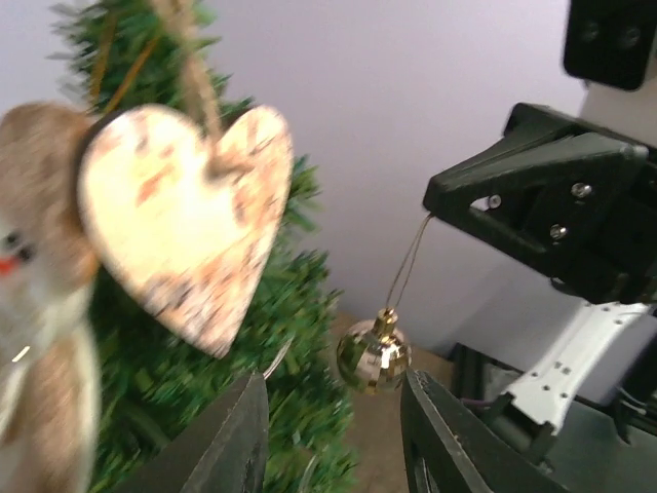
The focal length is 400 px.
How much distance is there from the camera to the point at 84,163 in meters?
0.084

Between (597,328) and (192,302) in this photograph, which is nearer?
(192,302)

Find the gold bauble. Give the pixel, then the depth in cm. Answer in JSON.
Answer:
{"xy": [374, 354], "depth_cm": 19.8}

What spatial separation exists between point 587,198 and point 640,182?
0.026 metres

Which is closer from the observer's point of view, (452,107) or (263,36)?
(452,107)

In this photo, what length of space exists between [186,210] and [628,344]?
32.02 inches

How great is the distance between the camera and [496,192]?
0.166 m

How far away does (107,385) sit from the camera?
13.6 centimetres

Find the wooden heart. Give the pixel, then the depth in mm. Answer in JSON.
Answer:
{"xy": [185, 221], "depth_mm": 106}

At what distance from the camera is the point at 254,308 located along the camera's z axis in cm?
16.7

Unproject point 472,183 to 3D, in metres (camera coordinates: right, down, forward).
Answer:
(0.056, -0.027, 0.161)

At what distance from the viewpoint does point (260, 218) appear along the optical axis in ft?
0.442

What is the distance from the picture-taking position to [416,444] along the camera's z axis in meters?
0.084

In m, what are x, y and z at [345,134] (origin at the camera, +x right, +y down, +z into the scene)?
(0.023, -0.209, 0.725)

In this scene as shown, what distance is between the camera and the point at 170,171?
0.098 metres

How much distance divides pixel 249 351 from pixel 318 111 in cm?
63.1

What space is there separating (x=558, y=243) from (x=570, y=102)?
526 millimetres

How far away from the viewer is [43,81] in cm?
60.1

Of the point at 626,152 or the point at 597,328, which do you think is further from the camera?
the point at 597,328
